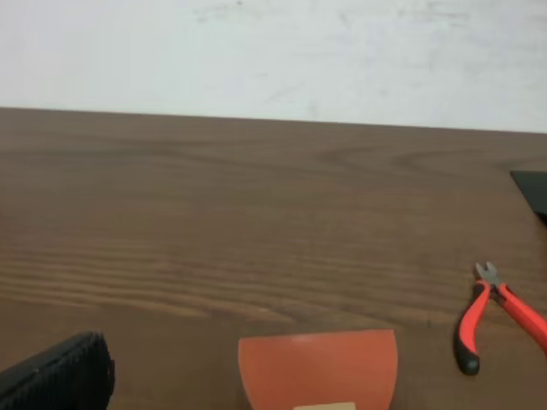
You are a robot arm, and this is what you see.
The range from the camera to the spot at pixel (x=376, y=96) is 57.2 cm.
Looking through the camera, the spot at pixel (x=92, y=159) is about 54.7 cm away.
The spot at pixel (x=92, y=159) and the spot at pixel (x=269, y=162) are 19.5 cm apart.
The range from the camera to the spot at pixel (x=498, y=402) is 25.8 cm.
Of the two, the spot at pixel (x=391, y=270) and the spot at pixel (x=269, y=162), the one nearest the camera is the spot at pixel (x=391, y=270).
The straight-line distance between the spot at pixel (x=498, y=402) and the spot at pixel (x=376, y=96) is 40.3 cm.
